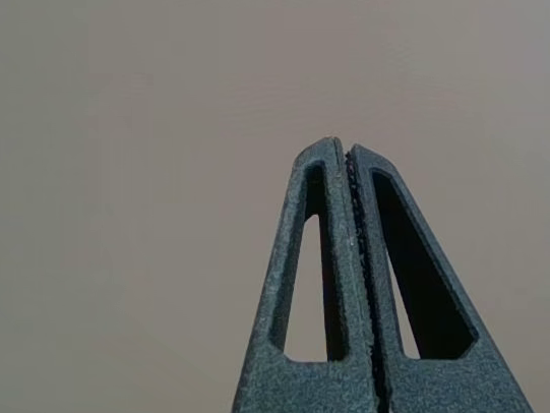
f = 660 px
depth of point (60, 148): 630 mm.
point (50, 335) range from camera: 802 mm.
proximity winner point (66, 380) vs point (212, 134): Point (212, 134).
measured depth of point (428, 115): 557 mm.
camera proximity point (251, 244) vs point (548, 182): Point (548, 182).
